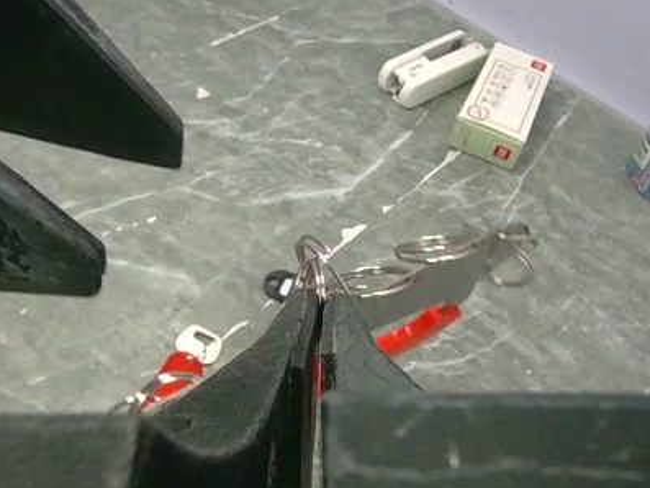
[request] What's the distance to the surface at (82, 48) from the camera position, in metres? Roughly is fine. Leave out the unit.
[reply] 0.15
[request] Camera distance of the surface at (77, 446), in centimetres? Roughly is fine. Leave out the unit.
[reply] 3
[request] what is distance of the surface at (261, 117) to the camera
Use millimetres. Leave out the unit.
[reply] 513
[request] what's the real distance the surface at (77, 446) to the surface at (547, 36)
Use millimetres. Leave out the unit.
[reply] 653
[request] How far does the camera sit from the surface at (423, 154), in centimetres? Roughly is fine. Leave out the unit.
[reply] 51
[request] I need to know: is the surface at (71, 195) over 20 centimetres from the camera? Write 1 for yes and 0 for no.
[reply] 1
